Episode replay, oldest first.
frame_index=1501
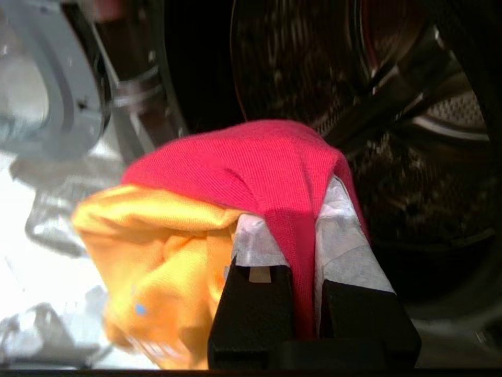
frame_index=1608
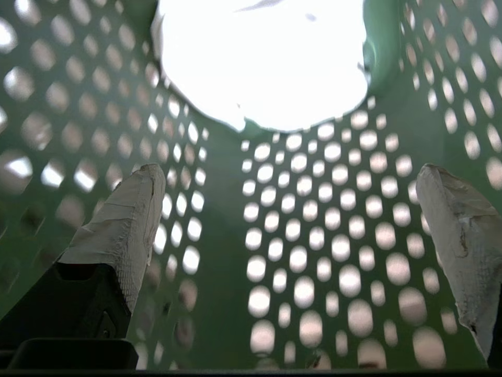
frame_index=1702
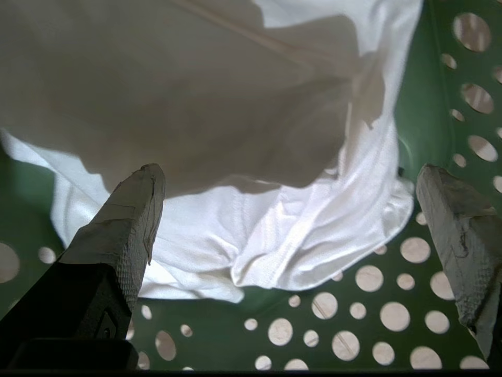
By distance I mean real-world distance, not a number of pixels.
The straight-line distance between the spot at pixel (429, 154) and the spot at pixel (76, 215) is 222 mm.
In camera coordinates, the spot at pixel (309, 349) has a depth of 228 mm.
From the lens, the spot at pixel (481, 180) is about 208 mm away.
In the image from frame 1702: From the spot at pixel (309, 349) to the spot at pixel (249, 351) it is 44 mm.
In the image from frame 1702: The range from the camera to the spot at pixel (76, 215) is 167 mm.
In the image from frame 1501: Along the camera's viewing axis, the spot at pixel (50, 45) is 392 mm out.
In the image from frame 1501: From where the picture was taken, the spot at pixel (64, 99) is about 457 mm away.
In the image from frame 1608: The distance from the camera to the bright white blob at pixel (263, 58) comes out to 319 mm.
